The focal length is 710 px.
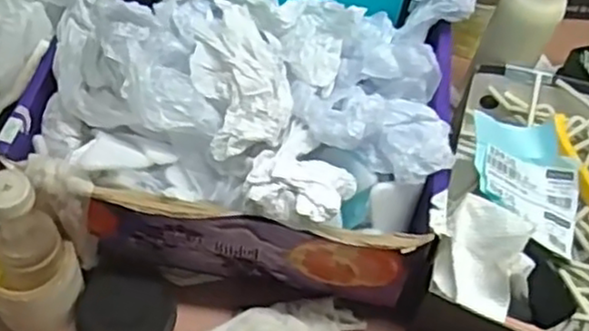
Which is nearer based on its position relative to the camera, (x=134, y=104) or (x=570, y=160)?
(x=134, y=104)

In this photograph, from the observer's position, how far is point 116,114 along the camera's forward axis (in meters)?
0.663

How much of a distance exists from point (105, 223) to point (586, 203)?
470mm

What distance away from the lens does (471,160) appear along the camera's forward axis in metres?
0.738

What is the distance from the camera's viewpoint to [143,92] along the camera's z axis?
0.608 metres

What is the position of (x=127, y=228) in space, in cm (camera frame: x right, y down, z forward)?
(-16.2, 6.2, 68.0)

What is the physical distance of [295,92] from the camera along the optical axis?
67.3 centimetres

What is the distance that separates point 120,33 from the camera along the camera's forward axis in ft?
2.002

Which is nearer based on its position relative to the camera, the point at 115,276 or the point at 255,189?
the point at 255,189

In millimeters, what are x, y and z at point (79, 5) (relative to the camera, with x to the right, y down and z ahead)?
(-215, -159, 691)

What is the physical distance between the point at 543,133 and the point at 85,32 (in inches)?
18.86

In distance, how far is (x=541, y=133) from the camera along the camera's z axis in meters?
0.758

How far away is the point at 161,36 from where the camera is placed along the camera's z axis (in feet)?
2.312

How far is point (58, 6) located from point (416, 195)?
16.17 inches

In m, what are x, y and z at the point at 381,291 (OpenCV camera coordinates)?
(0.081, 0.119, 0.682)

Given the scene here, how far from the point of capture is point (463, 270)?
25.14 inches

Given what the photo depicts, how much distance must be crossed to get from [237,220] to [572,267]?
0.327 m

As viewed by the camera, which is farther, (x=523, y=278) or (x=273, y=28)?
(x=273, y=28)

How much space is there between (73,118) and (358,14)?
0.286 meters

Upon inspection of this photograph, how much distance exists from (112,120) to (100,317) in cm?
19.2

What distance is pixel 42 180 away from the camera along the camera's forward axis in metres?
0.610
